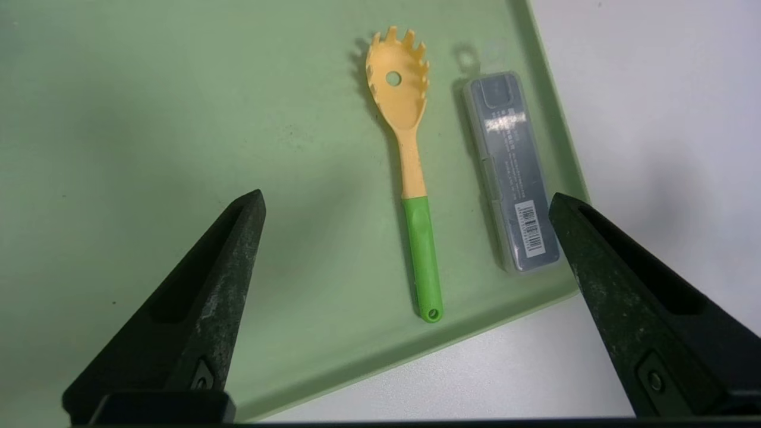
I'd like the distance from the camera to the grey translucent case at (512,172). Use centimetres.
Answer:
Depth: 23.6 cm.
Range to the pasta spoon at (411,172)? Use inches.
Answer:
Somewhere near 9.0 in.
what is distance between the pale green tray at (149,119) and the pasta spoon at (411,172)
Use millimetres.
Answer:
154 mm or so.
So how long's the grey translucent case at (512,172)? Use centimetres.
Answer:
Looks like 12.4 cm.
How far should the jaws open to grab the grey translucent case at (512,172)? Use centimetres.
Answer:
Something like 3.6 cm.
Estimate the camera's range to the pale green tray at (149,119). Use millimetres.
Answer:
The depth is 219 mm.
